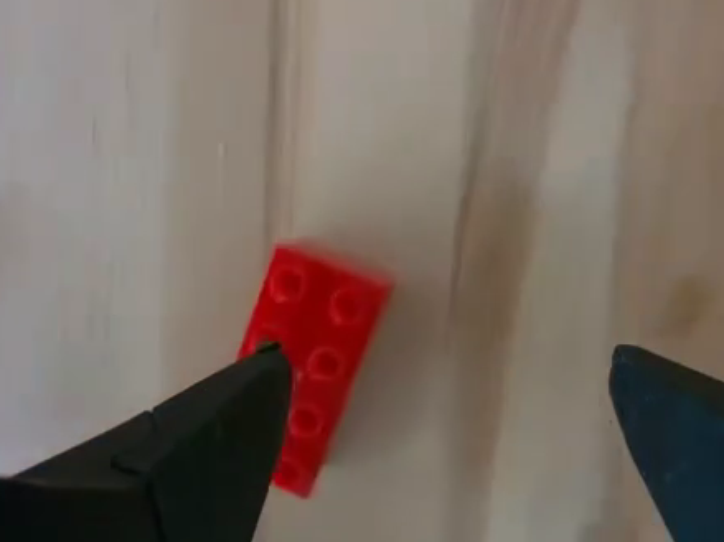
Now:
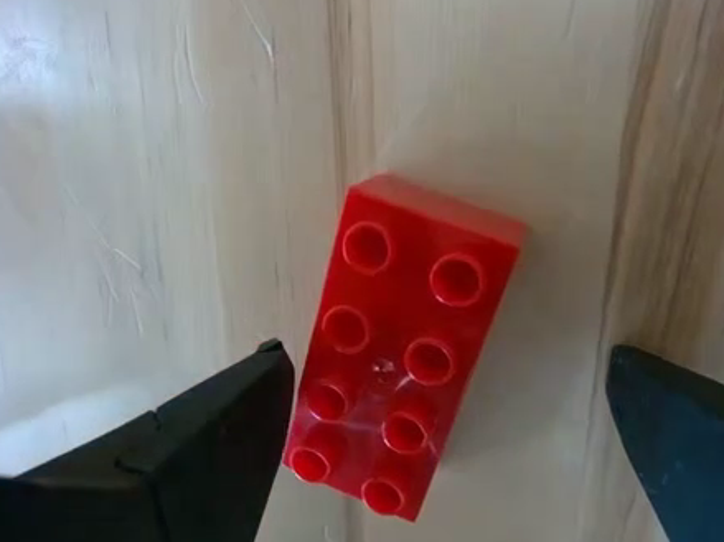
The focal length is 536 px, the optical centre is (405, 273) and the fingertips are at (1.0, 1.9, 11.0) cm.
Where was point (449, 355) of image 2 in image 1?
[340, 359]
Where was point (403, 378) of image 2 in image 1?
[305, 377]
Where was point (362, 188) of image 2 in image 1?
[286, 244]
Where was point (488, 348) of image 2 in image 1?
[367, 358]
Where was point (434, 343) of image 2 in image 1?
[331, 350]
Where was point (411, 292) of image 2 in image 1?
[316, 315]
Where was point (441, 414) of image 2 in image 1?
[332, 406]
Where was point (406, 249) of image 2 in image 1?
[314, 286]
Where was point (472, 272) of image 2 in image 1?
[358, 302]
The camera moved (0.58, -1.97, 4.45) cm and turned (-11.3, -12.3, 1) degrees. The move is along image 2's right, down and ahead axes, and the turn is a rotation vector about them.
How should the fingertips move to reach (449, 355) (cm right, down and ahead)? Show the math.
In image 1: (340, 359)
Lens distortion: small
Without the rotation = (340, 359) rotated by (11.3, 12.3, -1) degrees = (457, 252)
Disparity in y = 252 - 355 = -103 px
Pixels from centre = 252 - 273 = -21 px
Depth = (focal length · move down - pixels from centre · move ahead) / disparity = (536 · (-1.97) - (-21) · 4.45) / (-103) = (-1055.92 - (-93.45)) / (-103) = -962.47 / (-103) = 9.3 cm
Right of the camera = (x - centre x) · depth / focal length = (449 - 405) · 9.3 / 536 = 0.8 cm
Down from the camera = (y - centre y) · depth / focal length = (355 - 273) · 9.3 / 536 = 1.4 cm
Offset = (right, down, depth) - fingertips = (0.8, 1.4, 9.3) - (1.0, 1.9, 11.0) = (-0.2, -0.5, -1.7) cm
Between the fingers? yes
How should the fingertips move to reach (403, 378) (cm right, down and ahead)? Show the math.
In image 1: (305, 377)
Lens distortion: small
Without the rotation = (305, 377) rotated by (11.3, 12.3, -1) degrees = (423, 270)
Disparity in y = 270 - 378 = -108 px
Pixels from centre = 270 - 273 = -3 px
Depth = (focal length · move down - pixels from centre · move ahead) / disparity = (536 · (-1.97) - (-3) · 4.45) / (-108) = (-1055.92 - (-13.35)) / (-108) = -1042.57 / (-108) = 9.7 cm
Right of the camera = (x - centre x) · depth / focal length = (403 - 405) · 9.7 / 536 = 0.0 cm
Down from the camera = (y - centre y) · depth / focal length = (378 - 273) · 9.7 / 536 = 1.9 cm
Offset = (right, down, depth) - fingertips = (0.0, 1.9, 9.7) - (1.0, 1.9, 11.0) = (-1.0, 0.0, -1.3) cm
Between the fingers? yes
